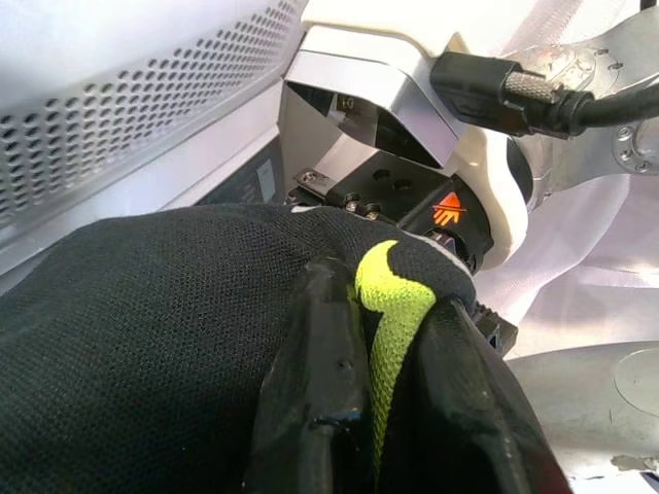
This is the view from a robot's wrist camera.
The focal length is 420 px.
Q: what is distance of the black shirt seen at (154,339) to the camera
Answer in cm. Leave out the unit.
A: 7.4
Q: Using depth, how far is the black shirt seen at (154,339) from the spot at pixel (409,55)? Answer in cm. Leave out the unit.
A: 7.7
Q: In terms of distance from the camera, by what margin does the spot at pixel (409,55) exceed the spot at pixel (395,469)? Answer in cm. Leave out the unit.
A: 2.6
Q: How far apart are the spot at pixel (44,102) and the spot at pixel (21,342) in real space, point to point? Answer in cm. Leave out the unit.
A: 11.6
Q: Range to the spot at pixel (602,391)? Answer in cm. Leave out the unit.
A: 27.6
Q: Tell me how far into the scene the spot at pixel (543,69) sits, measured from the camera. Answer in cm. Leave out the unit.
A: 15.0
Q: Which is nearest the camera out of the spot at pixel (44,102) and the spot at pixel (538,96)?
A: spot at pixel (538,96)
